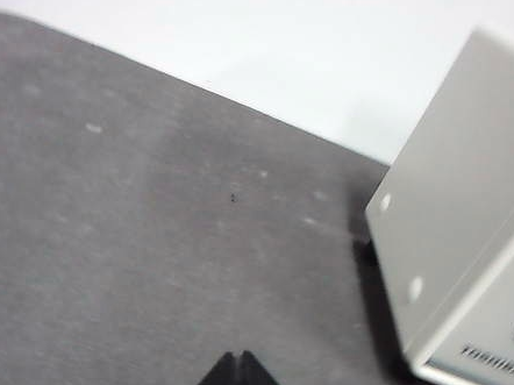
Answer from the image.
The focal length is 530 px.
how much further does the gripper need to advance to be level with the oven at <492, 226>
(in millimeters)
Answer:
The oven at <492, 226> is 170 mm ahead.
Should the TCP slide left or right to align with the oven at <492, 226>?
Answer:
Right!
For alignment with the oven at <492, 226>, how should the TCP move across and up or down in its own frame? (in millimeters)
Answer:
Go 138 mm right and 24 mm down.
